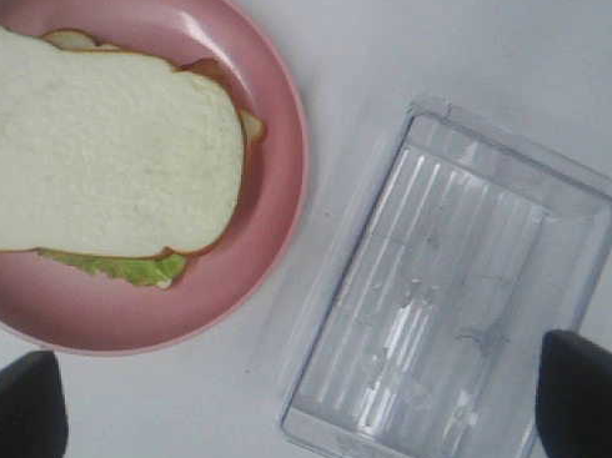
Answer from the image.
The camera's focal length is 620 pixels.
Q: What depth would a depth sensor at the camera report for the spot at <101, 3>?
A: Estimated at 34.7 cm.
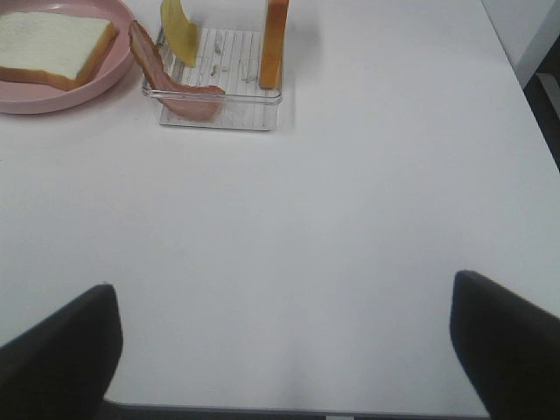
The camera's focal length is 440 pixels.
Q: What depth would a depth sensor at the camera report for the spot at <192, 53>?
A: Estimated at 50.8 cm.
